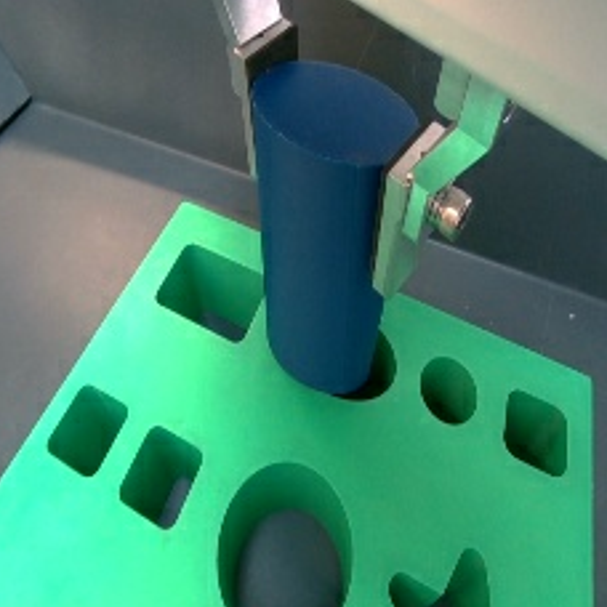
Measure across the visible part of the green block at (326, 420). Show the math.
Physical size ≈ 24.9 cm
Endpoints: (41, 420), (589, 420)
Apparent size = 589 - 41 = 548 px
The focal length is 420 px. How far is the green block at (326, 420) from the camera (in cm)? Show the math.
Distance from the camera = focal length × physical size / apparent size = 420 × 24.9 / 548 = 19.1 cm
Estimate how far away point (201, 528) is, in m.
0.166
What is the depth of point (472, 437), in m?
0.185
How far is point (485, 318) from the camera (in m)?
0.276
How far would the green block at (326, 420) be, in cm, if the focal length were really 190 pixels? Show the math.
Distance from the camera = focal length × physical size / apparent size = 190 × 24.9 / 548 = 8.6 cm
